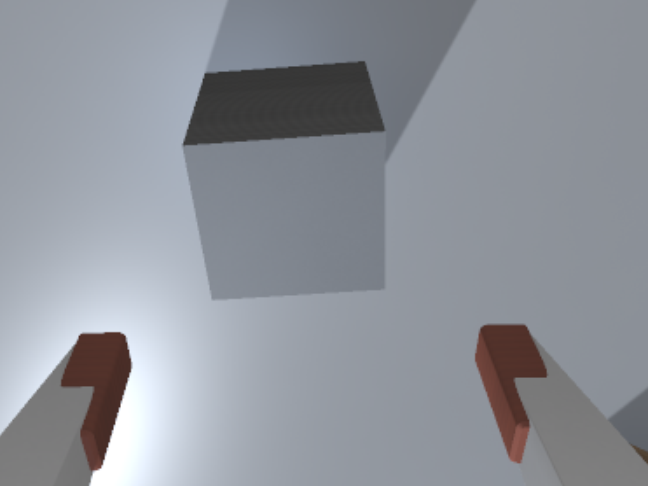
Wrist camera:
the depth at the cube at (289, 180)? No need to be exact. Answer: 5 inches
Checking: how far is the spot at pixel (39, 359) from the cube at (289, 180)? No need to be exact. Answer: 5 inches
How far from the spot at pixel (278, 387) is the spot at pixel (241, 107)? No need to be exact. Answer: 4 inches
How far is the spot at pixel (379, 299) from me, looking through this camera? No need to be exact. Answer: 7 inches
